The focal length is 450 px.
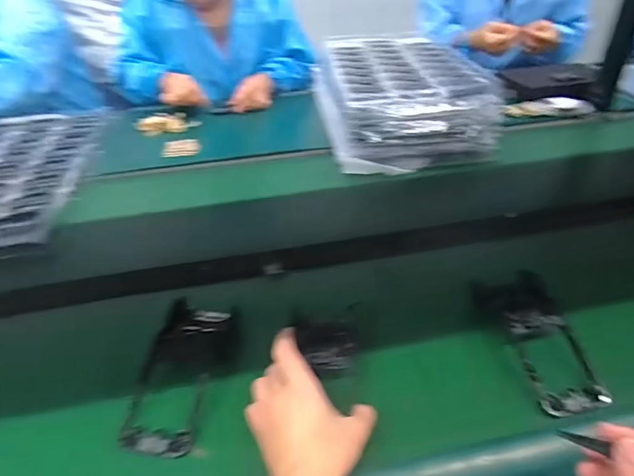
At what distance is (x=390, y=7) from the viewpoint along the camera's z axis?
4.839ft

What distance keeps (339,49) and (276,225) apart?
471mm

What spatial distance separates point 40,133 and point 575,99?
1189mm

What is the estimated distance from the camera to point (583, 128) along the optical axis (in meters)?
1.090

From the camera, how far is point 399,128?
0.826 metres

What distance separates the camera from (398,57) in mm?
1041

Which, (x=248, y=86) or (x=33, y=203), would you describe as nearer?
(x=33, y=203)

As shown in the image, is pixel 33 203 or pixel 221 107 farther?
pixel 221 107

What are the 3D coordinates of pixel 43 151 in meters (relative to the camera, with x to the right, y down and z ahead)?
(-0.539, -0.171, 0.899)

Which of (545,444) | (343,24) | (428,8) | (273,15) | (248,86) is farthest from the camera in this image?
(343,24)

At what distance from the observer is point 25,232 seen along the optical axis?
2.298ft

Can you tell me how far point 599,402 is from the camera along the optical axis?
45.3 centimetres

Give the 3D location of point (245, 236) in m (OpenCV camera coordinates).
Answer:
(-0.162, -0.004, 1.028)

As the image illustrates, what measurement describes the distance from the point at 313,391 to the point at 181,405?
0.162 m

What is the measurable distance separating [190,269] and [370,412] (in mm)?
378

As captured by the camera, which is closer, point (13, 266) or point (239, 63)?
point (13, 266)

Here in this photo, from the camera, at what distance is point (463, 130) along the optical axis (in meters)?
0.857

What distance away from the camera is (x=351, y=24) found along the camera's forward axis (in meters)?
1.562

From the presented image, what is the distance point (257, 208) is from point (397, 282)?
0.485 metres

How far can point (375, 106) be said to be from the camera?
807mm

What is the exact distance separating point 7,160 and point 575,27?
1.499 m

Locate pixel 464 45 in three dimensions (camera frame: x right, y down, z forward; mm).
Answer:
(428, -556, 1276)

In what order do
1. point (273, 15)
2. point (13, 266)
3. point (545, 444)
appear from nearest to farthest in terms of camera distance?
1. point (545, 444)
2. point (13, 266)
3. point (273, 15)
